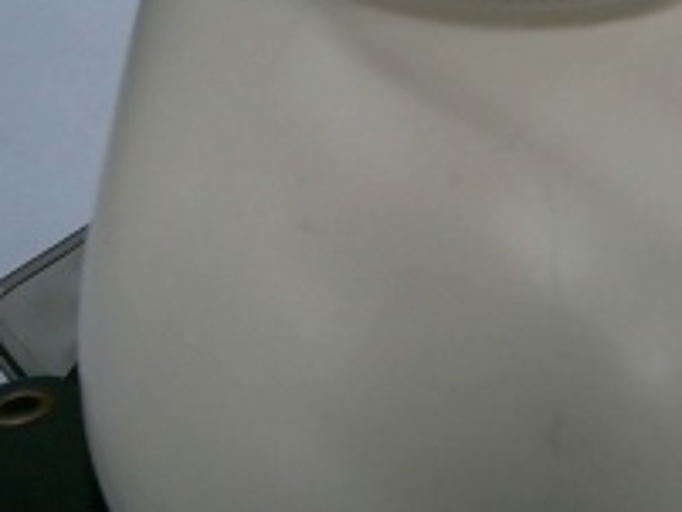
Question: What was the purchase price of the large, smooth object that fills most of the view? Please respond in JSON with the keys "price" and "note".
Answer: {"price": null, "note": "The purchase price cannot be determined from the photo."}

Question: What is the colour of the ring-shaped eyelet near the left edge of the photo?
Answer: The eyelet is a brass or bronze colour.

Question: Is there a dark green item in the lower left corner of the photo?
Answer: Yes, there is a dark green item in the lower left corner.

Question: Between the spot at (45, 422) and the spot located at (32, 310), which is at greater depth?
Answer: The spot located at (32, 310).

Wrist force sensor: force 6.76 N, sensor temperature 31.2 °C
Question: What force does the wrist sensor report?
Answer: 6.76 N

